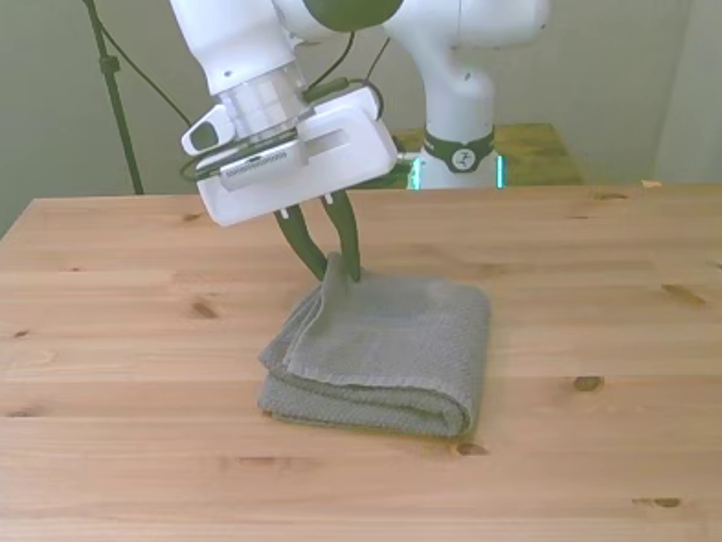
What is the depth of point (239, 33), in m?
0.632
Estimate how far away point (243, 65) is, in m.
0.642
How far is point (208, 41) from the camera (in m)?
0.635
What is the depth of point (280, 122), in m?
0.658
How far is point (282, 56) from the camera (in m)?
0.656
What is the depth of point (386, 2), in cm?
62.1
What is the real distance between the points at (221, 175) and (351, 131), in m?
0.145
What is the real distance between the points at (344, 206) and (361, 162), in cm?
5.4
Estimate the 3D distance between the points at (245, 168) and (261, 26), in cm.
13.8
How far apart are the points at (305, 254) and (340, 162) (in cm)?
11.1
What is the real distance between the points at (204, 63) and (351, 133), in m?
0.147
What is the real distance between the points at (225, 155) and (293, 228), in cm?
10.0
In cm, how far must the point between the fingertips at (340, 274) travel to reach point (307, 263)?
3.7
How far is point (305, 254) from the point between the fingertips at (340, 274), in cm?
4.3
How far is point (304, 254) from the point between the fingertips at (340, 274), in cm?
4.4
